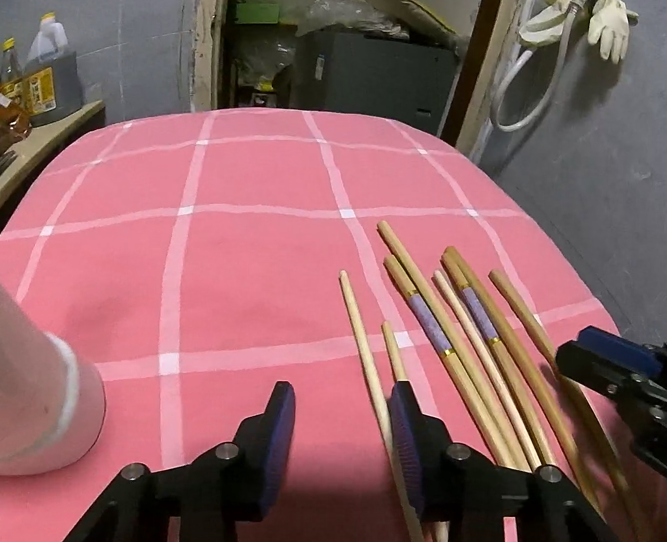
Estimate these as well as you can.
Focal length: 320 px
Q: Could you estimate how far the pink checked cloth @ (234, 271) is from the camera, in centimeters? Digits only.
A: 15.9
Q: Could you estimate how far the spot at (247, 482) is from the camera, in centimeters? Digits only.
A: 6.5
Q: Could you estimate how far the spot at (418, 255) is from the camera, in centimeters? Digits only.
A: 19.7
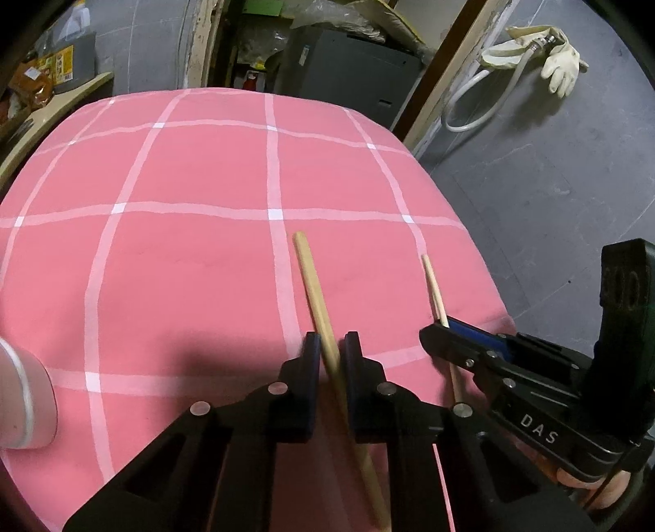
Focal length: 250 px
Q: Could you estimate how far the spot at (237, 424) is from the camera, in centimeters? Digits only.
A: 6.2
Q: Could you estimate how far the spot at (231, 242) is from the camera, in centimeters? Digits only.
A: 13.7
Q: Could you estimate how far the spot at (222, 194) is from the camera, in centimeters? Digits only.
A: 14.9
